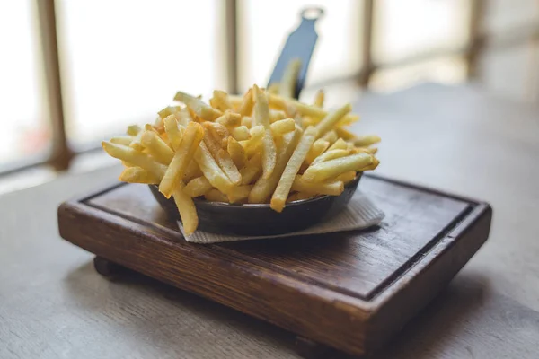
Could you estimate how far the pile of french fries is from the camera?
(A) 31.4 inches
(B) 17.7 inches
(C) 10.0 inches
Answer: A
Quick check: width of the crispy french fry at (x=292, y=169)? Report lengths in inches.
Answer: 0.4 inches
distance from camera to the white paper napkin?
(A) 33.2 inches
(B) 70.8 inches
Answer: A
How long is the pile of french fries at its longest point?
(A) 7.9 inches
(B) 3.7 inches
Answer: A
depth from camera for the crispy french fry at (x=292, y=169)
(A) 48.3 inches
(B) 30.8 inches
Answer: B
